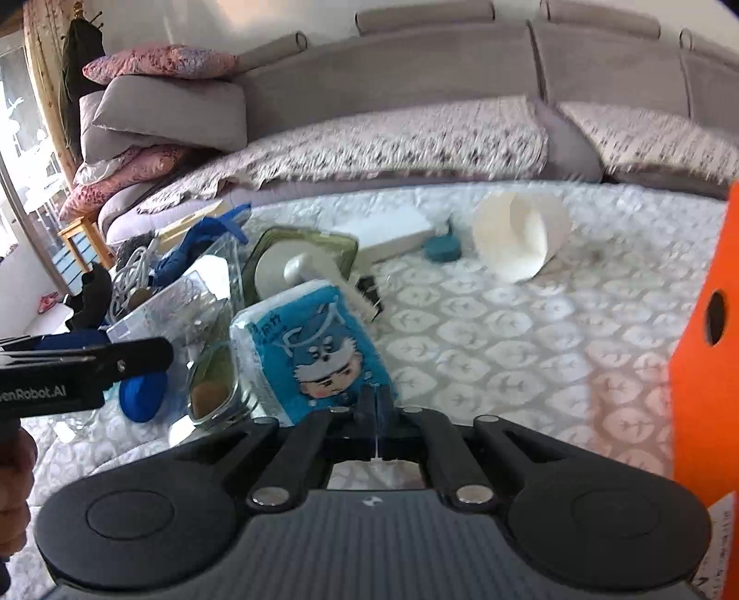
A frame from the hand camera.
closer one (the spot at pixel [426, 79], the white paper cup at pixel [522, 236]): white paper cup at pixel [522, 236]
